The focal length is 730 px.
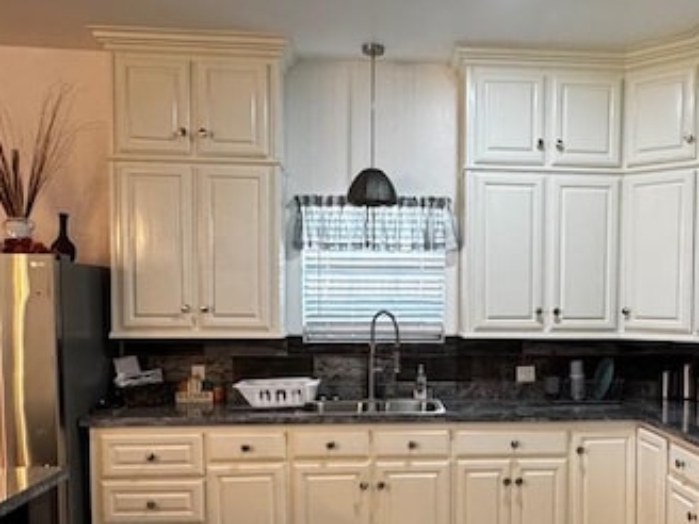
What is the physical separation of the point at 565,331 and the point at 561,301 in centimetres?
17

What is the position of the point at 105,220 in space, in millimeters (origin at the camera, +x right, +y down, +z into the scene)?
(-1309, -208, 4288)

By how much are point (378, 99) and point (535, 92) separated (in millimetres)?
907

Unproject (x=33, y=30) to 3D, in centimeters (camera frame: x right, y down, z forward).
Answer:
(-155, -113, 406)

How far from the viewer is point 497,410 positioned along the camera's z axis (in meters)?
3.67

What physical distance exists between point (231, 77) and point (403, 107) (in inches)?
38.1

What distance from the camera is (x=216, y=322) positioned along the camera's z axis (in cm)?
396

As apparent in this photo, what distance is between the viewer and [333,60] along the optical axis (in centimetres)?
433

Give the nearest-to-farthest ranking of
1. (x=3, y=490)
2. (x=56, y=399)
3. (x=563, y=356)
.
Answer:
1. (x=3, y=490)
2. (x=56, y=399)
3. (x=563, y=356)

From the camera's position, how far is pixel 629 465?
11.5ft

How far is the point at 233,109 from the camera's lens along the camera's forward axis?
3.99m

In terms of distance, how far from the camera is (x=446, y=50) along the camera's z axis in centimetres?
405

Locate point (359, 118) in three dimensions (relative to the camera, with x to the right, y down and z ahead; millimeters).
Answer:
(75, -809, 4316)

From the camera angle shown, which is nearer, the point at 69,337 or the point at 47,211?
the point at 69,337

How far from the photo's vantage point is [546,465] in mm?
3554

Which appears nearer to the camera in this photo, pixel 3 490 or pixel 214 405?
pixel 3 490

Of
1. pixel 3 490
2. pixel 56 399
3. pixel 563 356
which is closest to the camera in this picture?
pixel 3 490

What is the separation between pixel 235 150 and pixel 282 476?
1689 millimetres

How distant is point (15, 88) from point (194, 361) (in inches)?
68.3

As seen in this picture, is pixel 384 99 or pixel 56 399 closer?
pixel 56 399

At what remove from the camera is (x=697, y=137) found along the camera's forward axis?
3.54 meters

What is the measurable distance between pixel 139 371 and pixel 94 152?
48.3 inches

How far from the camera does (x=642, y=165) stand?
3817 mm
